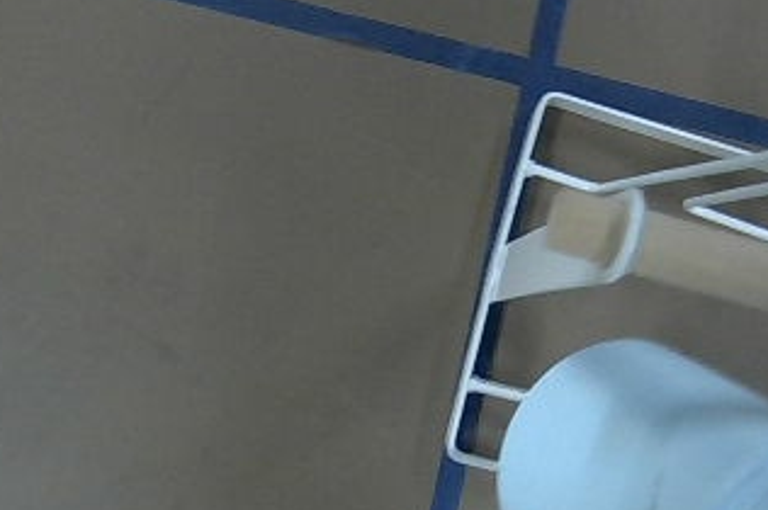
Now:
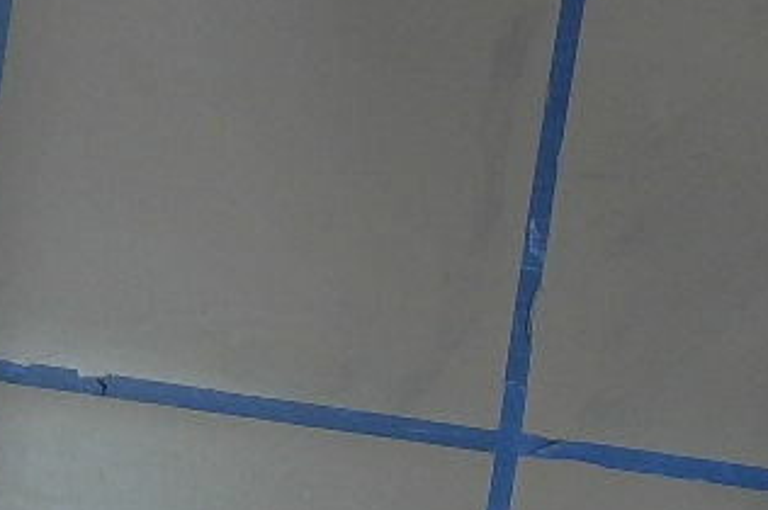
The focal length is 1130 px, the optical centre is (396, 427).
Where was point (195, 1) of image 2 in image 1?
out of view
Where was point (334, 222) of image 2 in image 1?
out of view
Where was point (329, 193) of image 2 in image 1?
out of view
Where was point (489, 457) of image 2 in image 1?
out of view
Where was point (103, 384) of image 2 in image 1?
out of view
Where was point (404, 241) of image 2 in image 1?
out of view
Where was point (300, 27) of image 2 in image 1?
out of view
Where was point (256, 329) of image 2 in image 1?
out of view
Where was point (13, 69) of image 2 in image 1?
out of view
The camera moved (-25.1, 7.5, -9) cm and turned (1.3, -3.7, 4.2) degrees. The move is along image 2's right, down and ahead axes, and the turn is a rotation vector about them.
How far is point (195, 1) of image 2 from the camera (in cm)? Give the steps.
Match in image 1: out of view, so can't triangulate
Depth by eye ≈ 48.6 cm
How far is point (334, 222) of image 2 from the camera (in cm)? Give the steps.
Match in image 1: out of view, so can't triangulate
Depth by eye ≈ 49.2 cm
